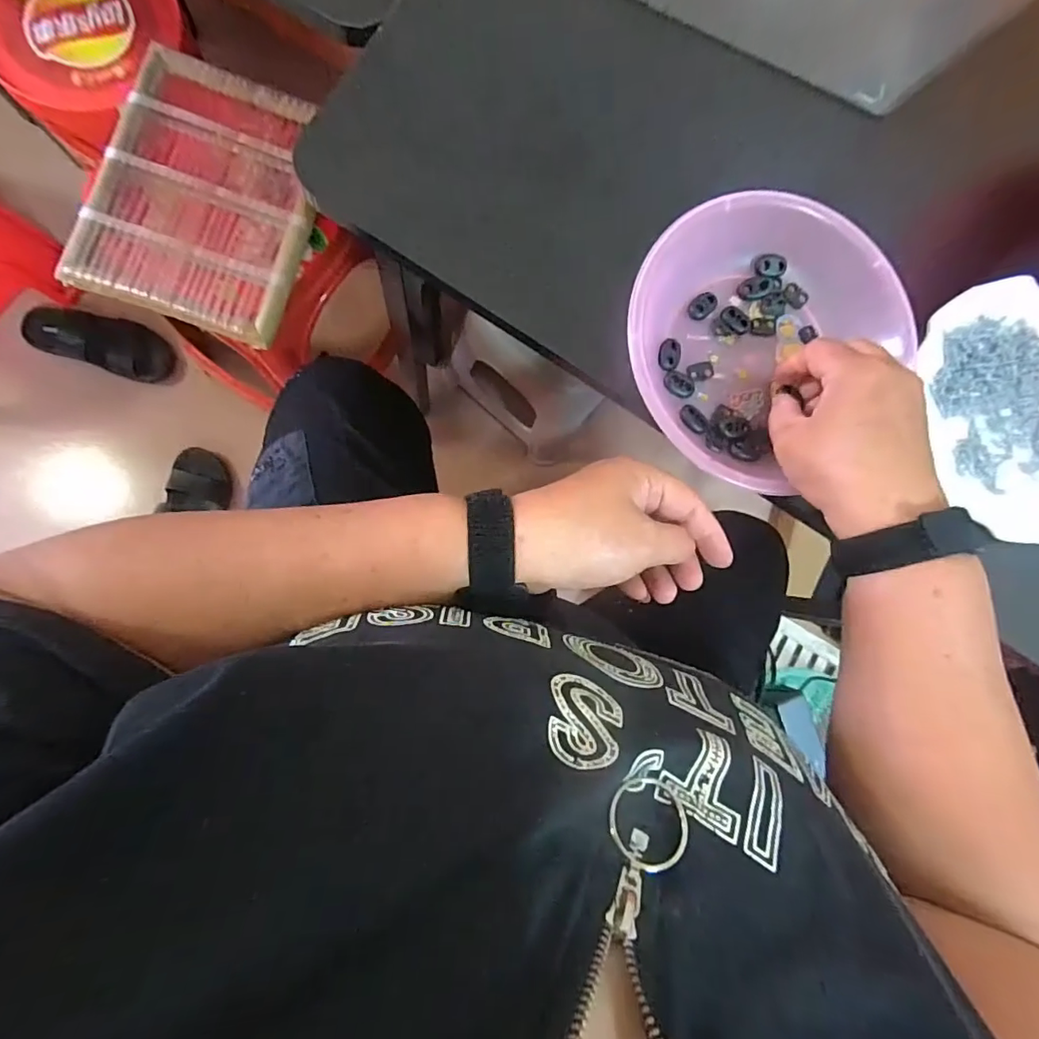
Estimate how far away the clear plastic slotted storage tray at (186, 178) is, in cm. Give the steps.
Edges: (249, 80), (160, 313)
Physical size ~ 28.9 cm
Size in the image = sqrt((249 - 160)**2 + (313 - 80)**2) = 249 px
Focal length ~ 520 px
Depth = focal length * physical size / size in the image = 520 * 28.9 / 249 = 60.4 cm
